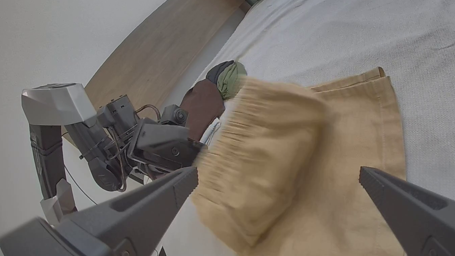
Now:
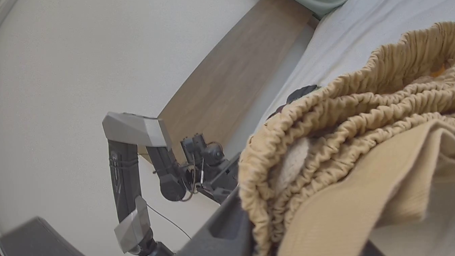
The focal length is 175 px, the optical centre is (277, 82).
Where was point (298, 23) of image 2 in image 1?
[230, 6]
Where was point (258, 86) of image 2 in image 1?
[184, 65]
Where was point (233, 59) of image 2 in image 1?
[159, 36]
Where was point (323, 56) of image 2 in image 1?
[245, 36]
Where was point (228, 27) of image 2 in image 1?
[158, 4]
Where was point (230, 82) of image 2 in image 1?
[154, 60]
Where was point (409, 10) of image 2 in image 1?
out of view
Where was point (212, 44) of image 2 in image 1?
[140, 20]
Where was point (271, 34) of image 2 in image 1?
[201, 15]
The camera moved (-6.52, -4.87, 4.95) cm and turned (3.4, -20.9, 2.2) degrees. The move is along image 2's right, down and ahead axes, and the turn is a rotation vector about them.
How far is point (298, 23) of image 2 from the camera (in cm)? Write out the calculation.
Match in image 1: (230, 6)
Lens distortion: small
With the camera's turn undone = (230, 6) rotated by (-3.4, 20.9, -2.2) degrees = (293, 21)
Shift in x = 293 - 298 = -5 px, too small to triangulate
Depth by eye: about 130.8 cm
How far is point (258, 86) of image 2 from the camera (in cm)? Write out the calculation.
Match in image 1: (184, 65)
Lens distortion: too large to triangulate
Depth by eye: about 106.6 cm
